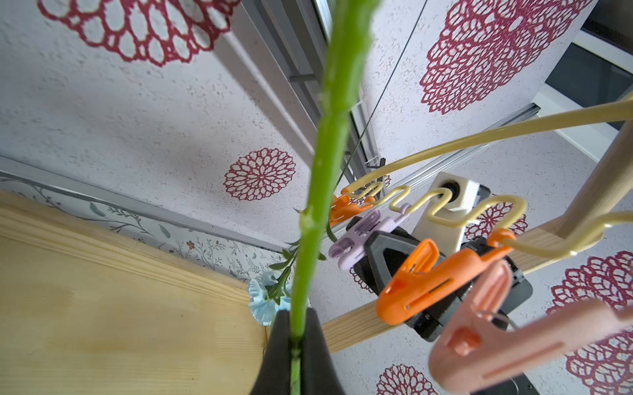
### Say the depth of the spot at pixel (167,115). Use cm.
Maybe 31.1 centimetres.

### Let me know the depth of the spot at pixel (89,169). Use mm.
329 millimetres from the camera.

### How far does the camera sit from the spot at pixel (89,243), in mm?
The spot at pixel (89,243) sits about 256 millimetres away.

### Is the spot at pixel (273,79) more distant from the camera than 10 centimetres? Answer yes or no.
yes

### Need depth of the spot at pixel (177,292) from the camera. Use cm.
Approximately 35.6 centimetres.

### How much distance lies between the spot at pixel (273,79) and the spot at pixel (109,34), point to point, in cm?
roughly 19.2 centimetres

